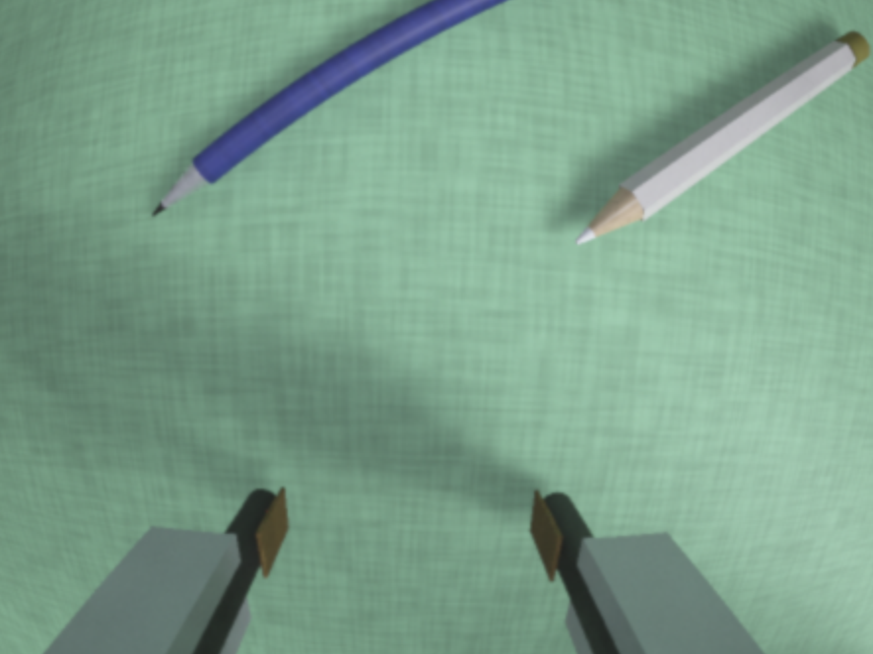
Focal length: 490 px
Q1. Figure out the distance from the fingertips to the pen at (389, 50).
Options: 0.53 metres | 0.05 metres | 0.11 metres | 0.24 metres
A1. 0.11 metres

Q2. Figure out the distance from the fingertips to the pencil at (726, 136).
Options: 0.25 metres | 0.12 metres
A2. 0.12 metres

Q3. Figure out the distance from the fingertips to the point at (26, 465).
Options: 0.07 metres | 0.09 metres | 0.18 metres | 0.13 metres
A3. 0.13 metres

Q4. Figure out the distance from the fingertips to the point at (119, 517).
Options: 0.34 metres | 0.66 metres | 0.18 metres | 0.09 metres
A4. 0.09 metres

